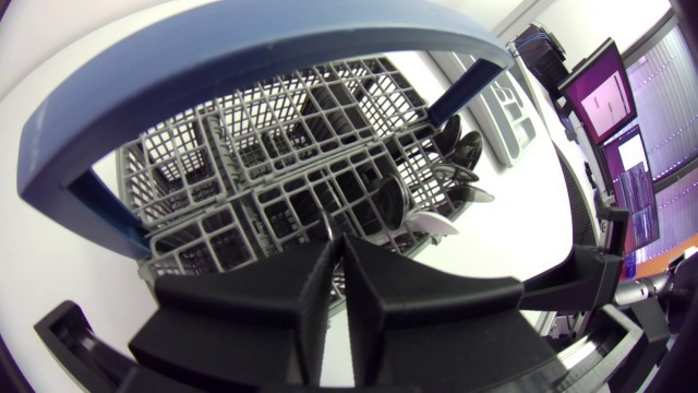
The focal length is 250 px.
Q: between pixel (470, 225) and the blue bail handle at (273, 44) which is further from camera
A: Pixel (470, 225).
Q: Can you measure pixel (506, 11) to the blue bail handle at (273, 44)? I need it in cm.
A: 149.7 centimetres.
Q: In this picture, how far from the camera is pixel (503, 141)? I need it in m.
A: 0.388 metres.
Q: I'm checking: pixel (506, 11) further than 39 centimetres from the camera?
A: Yes.
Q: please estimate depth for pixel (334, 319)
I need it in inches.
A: 8.5 inches.
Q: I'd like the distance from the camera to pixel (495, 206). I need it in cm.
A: 36.9 centimetres.
